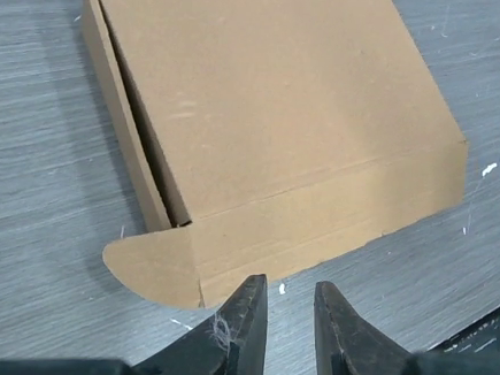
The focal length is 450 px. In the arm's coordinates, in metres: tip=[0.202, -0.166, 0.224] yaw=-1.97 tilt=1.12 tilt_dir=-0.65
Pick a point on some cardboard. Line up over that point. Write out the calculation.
Cardboard: at (287, 132)
Spot straight below the gripper: (178, 293)
Gap right in the image ≈ 0.067 m
Gap up in the image ≈ 0.112 m
Image right, in the arm's axes = (cos(yaw), sin(yaw)) = (cos(-1.97), sin(-1.97)) = (-0.389, -0.921)
Image up, in the arm's axes = (-sin(yaw), cos(yaw)) = (0.921, -0.389)
Move = gap right · image right + gap up · image up = 0.067 · (-0.389, -0.921) + 0.112 · (0.921, -0.389) = (0.077, -0.105) m
New position = tip + move = (0.202, -0.166) + (0.077, -0.105) = (0.279, -0.271) m
Distance to move = √(0.077² + (-0.105)²) = 0.130 m
Lined up before the move (within 0.02 m)? 0.130 ≥ 0.02, so no
